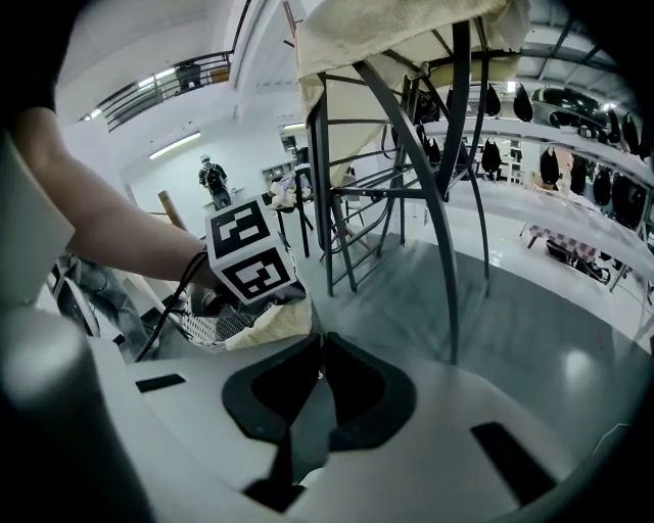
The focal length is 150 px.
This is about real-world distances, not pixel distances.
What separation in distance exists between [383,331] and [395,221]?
85.3cm

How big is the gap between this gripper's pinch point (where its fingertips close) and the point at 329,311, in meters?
0.670

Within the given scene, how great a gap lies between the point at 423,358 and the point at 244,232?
646 millimetres

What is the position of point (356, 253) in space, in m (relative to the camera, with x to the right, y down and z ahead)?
(0.214, -0.027, 1.099)

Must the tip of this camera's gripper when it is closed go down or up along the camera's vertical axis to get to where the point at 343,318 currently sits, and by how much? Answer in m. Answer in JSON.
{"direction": "down", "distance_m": 0.227}

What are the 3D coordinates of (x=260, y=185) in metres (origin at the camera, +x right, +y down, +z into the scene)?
(-1.791, -1.954, 3.785)

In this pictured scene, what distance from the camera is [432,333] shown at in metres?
0.501

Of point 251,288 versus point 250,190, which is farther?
point 250,190

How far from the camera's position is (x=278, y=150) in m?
3.746

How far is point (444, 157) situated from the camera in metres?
0.169

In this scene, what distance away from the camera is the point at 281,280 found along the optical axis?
157 millimetres

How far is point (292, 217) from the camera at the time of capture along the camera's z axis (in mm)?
2441

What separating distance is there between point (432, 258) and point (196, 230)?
467.4 centimetres

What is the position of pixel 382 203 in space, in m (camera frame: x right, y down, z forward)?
(0.398, -0.381, 1.027)

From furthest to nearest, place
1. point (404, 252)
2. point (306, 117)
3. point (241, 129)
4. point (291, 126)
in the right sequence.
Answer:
point (291, 126)
point (241, 129)
point (404, 252)
point (306, 117)

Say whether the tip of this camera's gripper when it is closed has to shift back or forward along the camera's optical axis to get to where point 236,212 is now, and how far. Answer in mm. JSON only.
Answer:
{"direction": "forward", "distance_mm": 31}

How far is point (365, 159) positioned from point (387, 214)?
1.529ft

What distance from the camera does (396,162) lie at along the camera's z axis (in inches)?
20.86

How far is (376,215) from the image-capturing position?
1132 mm

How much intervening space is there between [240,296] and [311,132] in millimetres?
339

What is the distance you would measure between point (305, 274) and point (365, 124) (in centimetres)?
89.8

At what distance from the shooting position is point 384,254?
0.995 metres

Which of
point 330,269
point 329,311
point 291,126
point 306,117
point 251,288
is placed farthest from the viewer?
point 291,126

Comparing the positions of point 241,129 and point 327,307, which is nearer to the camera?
point 327,307

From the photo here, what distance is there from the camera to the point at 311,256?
1234 millimetres

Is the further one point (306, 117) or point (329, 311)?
point (329, 311)

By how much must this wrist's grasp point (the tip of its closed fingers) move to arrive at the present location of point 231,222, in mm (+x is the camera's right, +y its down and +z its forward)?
(-83, -87, 25)
